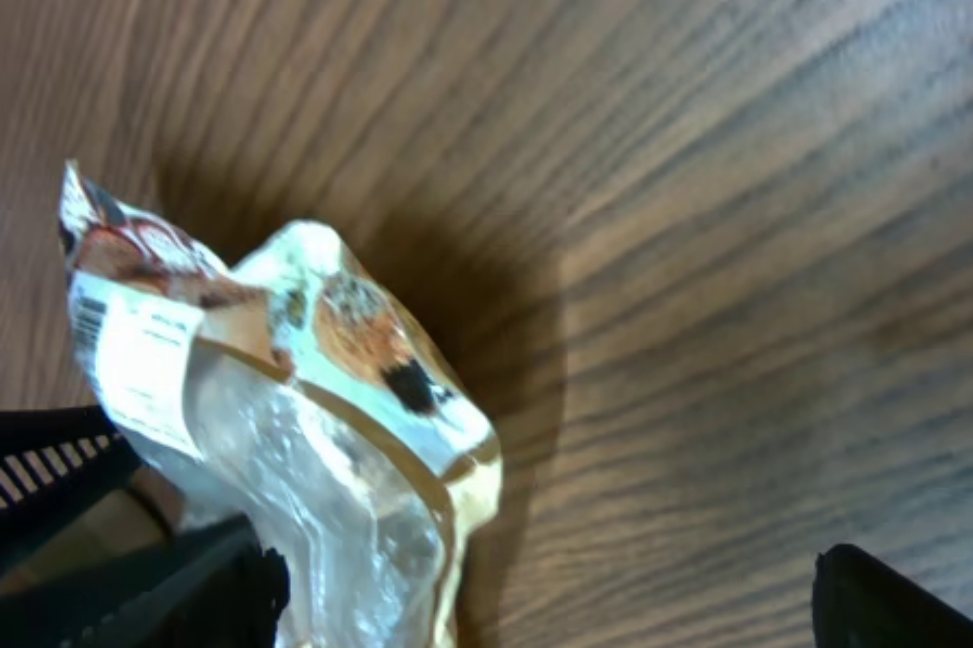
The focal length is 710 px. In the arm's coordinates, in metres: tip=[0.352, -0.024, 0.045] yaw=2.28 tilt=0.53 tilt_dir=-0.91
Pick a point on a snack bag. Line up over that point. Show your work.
Snack bag: pixel (276, 386)
Going straight down, the gripper lands at: (700, 405)
Offset right in the image ≈ -0.076 m
Offset up in the image ≈ 0.001 m
Image right, in the arm's axes = (cos(yaw), sin(yaw)) = (cos(2.28), sin(2.28)) = (-0.651, 0.759)
Image up, in the arm's axes = (-sin(yaw), cos(yaw)) = (-0.759, -0.651)
Move = offset right · image right + offset up · image up = -0.076 · (-0.651, 0.759) + 0.001 · (-0.759, -0.651) = (0.049, -0.058) m
Goal = tip + move = (0.352, -0.024) + (0.049, -0.058) = (0.401, -0.082) m
Length of the move = √(0.049² + (-0.058)²) = 0.076 m
Already lined up (within 0.02 m)? 0.076 ≥ 0.02, so no
